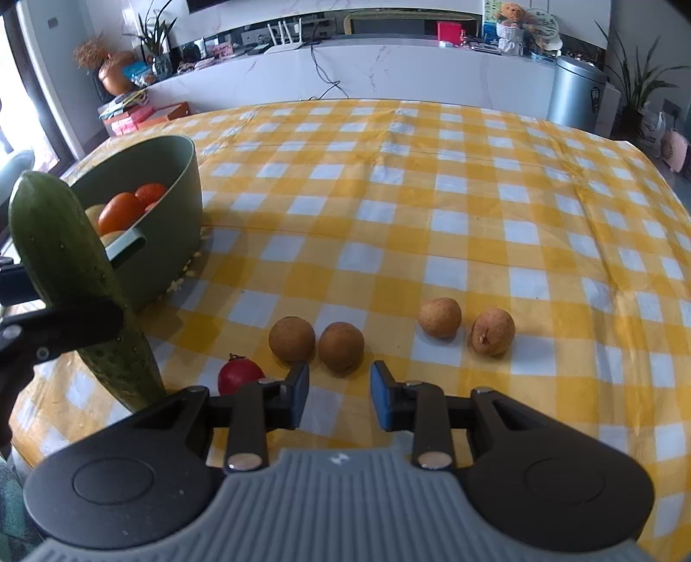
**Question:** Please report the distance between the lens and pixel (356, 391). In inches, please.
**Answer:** 6.9 in

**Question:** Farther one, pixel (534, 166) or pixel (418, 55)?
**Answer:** Pixel (418, 55)

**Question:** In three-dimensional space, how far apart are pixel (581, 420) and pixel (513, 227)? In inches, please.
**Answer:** 6.4 in

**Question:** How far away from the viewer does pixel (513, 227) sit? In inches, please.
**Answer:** 9.4 in

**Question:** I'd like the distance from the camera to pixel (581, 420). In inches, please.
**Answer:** 5.5 in

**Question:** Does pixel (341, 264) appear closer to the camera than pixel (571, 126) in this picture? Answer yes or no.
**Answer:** Yes

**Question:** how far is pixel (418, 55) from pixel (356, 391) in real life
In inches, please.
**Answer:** 62.7 in

